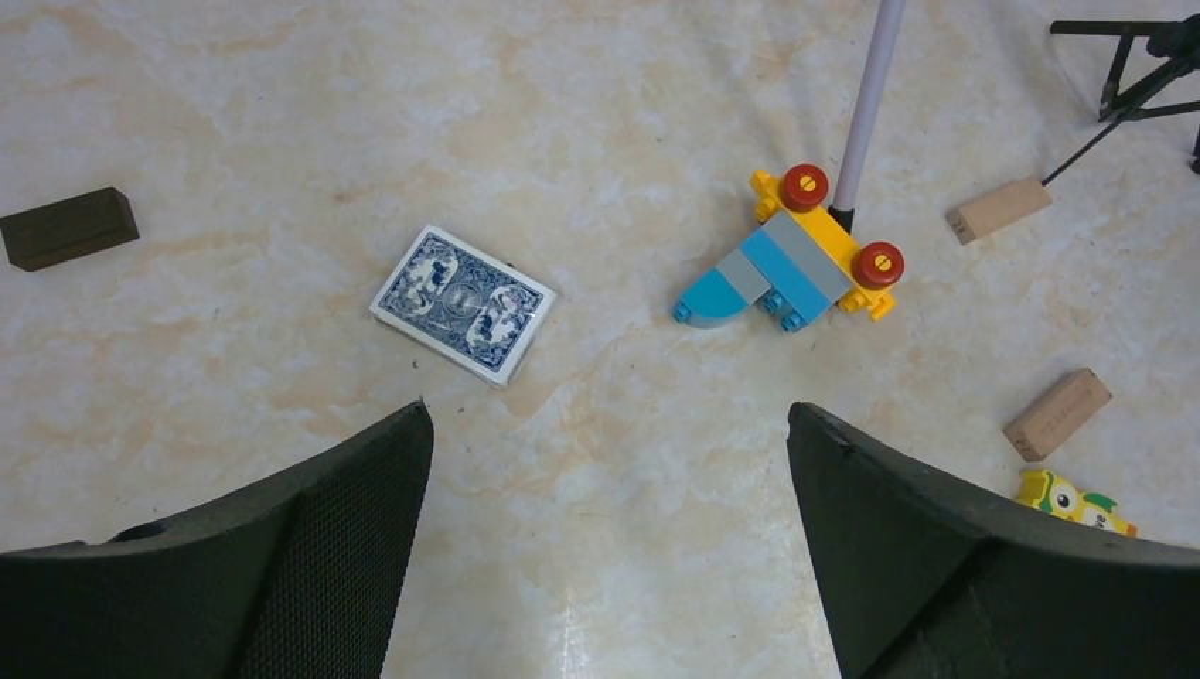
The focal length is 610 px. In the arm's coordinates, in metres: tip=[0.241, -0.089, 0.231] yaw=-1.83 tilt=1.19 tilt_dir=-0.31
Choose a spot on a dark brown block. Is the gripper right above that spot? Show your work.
Dark brown block: pixel (81, 225)
Going straight down, the gripper lands at: (563, 487)
Offset right in the picture ≈ -0.281 m
Offset up in the picture ≈ 0.141 m
Picture right, in the arm's axes = (cos(yaw), sin(yaw)) = (cos(-1.83), sin(-1.83)) = (-0.256, -0.967)
Picture up, in the arm's axes = (-sin(yaw), cos(yaw)) = (0.967, -0.256)
Move = offset right × picture right + offset up × picture up = -0.281 × (-0.256, -0.967) + 0.141 × (0.967, -0.256) = (0.208, 0.236) m
Target = tip + move = (0.241, -0.089) + (0.208, 0.236) = (0.449, 0.147) m
Length of the move = √(0.208² + 0.236²) = 0.315 m
Lined up (within 0.02 m)? 0.315 ≥ 0.02, so no
